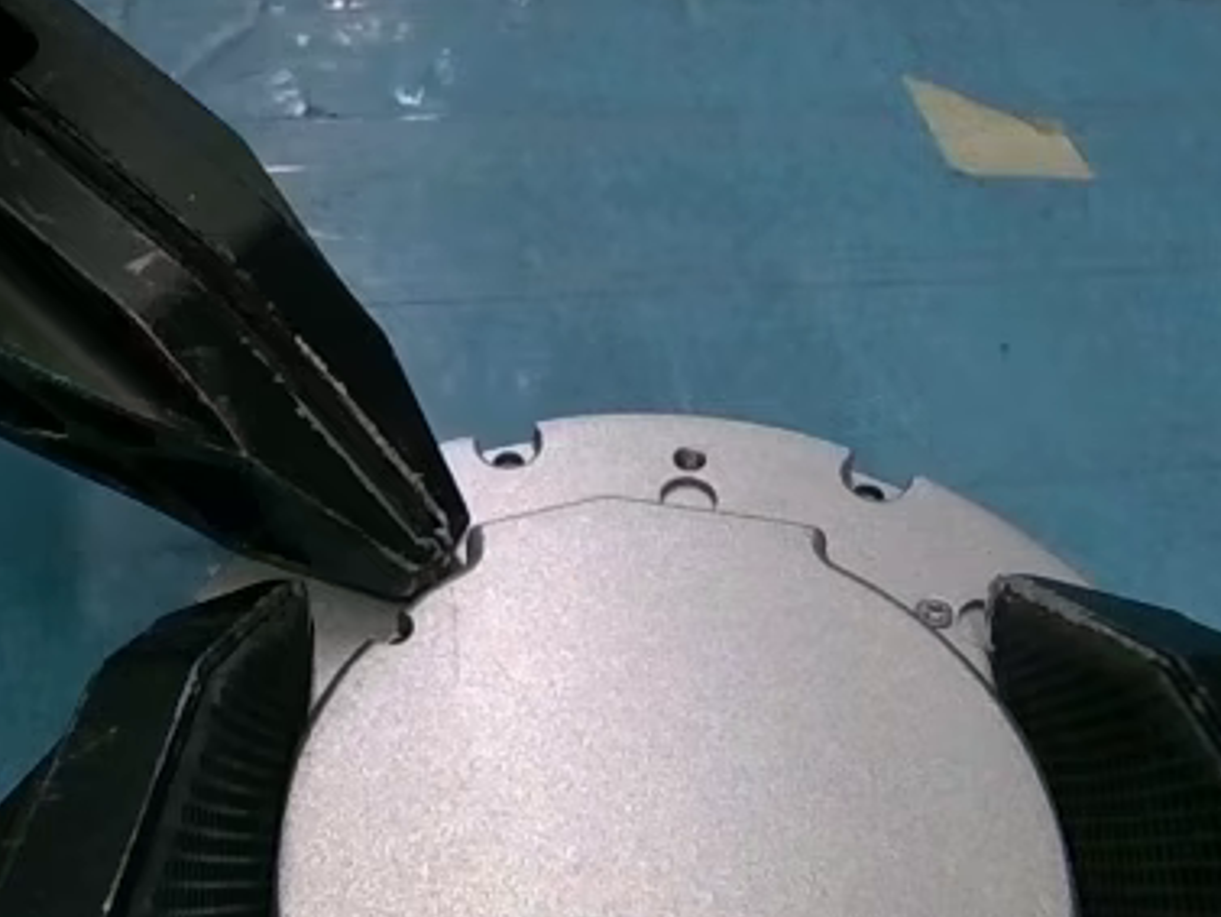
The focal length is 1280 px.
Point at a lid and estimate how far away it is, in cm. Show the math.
Pixel: (665, 857)
Edges: (279, 875), (1063, 863)
Size in the image = √((1063 - 279)² + (875 - 863)²) = 784 px
True size ≈ 5.0 cm
Depth = focal length × true size / size in the image = 1280 × 5.0 / 784 = 8.2 cm
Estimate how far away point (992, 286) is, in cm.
19.7
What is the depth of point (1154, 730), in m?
0.08
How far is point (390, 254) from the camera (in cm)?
19.2
